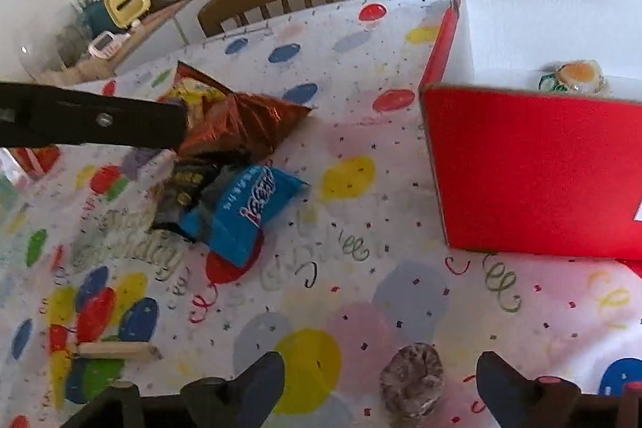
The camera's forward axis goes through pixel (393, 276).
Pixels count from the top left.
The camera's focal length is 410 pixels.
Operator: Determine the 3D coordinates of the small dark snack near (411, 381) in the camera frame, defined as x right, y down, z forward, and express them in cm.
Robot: (1.4, 5.4, 17.9)
